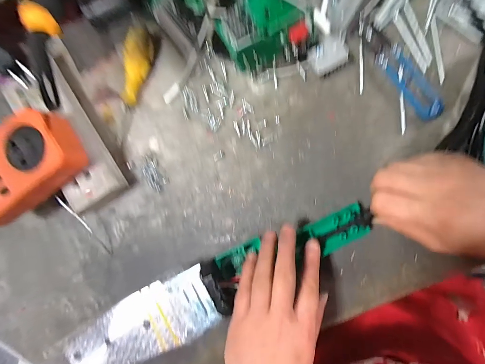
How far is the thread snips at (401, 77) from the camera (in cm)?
25.6
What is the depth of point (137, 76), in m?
0.268
